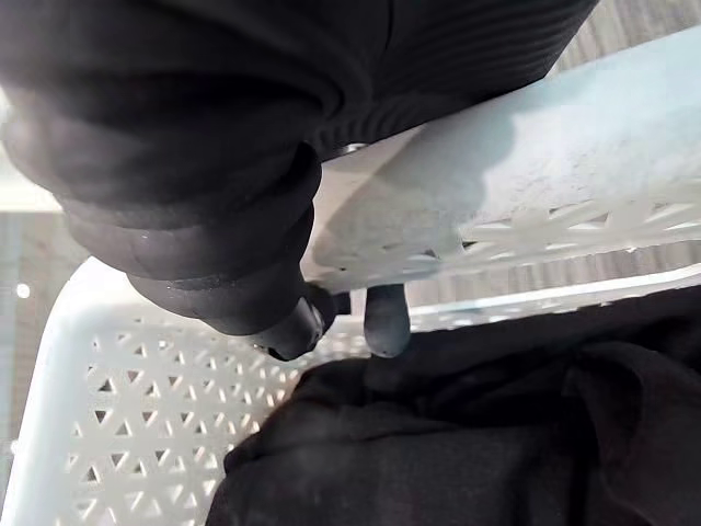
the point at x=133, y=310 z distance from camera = 5.0 inches
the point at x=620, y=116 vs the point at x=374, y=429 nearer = the point at x=620, y=116
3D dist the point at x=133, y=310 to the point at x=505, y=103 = 5.4 inches
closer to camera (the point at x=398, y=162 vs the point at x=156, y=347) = the point at x=398, y=162
